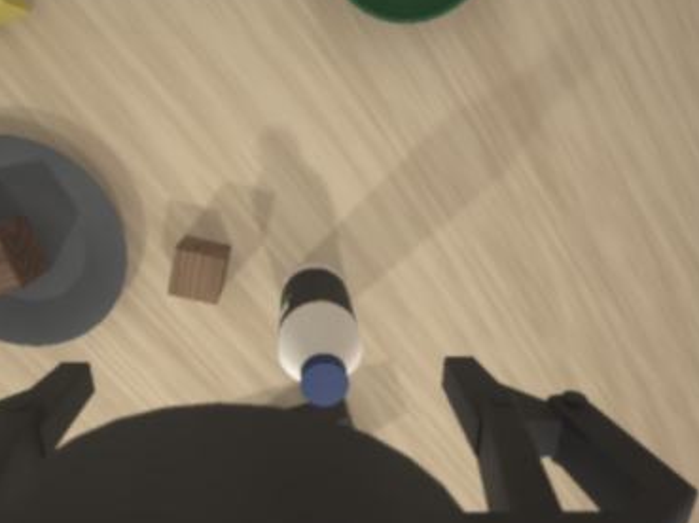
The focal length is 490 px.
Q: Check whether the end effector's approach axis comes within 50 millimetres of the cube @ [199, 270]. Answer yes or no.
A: No
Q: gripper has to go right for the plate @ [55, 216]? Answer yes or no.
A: No
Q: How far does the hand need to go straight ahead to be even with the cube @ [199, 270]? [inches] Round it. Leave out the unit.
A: 10
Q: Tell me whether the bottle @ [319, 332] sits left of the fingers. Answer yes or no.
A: No
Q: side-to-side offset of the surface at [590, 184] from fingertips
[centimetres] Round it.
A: right by 25
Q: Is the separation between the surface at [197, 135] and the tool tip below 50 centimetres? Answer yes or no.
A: Yes
